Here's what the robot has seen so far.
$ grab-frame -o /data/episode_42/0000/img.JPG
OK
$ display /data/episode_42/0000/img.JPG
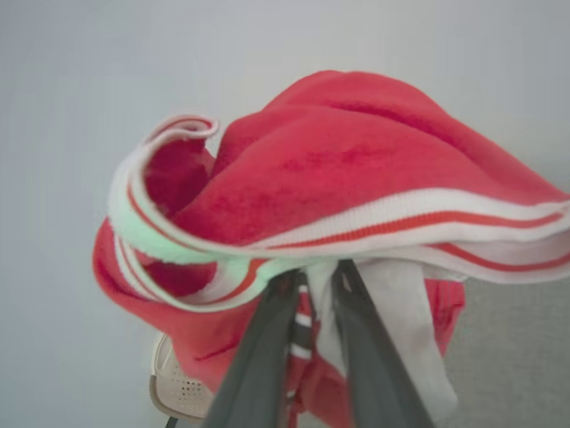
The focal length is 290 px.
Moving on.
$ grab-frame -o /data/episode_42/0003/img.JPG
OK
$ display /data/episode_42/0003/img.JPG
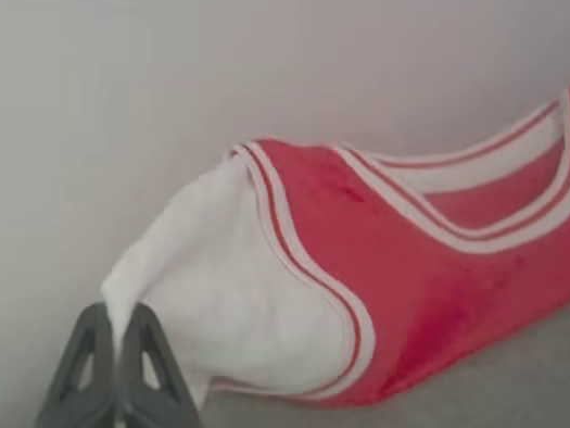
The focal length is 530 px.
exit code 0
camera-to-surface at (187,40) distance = 27 centimetres
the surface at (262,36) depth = 28 centimetres
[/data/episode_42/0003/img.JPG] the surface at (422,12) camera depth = 31 centimetres
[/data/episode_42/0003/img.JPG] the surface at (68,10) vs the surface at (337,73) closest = the surface at (68,10)
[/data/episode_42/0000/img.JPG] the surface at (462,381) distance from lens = 24 centimetres
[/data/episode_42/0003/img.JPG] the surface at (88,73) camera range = 25 centimetres
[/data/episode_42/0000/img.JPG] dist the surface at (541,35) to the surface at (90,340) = 77 centimetres
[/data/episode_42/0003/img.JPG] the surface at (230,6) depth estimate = 28 centimetres
